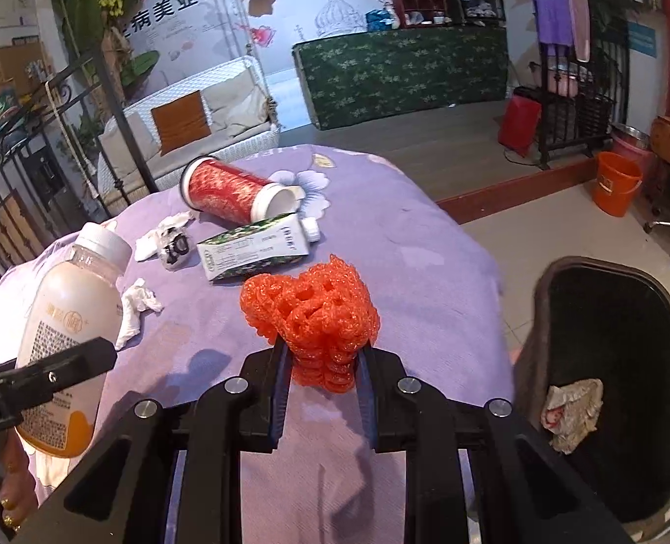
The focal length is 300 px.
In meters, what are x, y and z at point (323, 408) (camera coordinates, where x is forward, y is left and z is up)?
(0.184, 0.007, -0.089)

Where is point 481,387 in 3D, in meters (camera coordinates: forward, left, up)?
(0.181, -0.102, -0.081)

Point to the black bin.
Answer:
(616,379)

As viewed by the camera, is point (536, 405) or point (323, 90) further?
point (323, 90)

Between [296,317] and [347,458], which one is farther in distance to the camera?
[347,458]

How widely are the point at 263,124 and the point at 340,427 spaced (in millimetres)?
1497

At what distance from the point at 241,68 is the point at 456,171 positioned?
1.428 m

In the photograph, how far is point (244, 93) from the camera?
1.505m

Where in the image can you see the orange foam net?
[315,318]

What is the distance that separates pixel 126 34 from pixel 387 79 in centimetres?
234.8

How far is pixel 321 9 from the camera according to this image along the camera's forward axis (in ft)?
6.047

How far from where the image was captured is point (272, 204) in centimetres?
34.9

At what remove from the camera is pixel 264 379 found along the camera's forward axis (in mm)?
83

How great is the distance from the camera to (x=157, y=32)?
5.284ft

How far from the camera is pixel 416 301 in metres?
0.232

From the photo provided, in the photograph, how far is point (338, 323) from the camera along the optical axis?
96 millimetres

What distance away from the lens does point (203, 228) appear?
426 millimetres

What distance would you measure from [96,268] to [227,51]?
268.2 centimetres

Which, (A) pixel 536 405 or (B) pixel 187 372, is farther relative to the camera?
(B) pixel 187 372
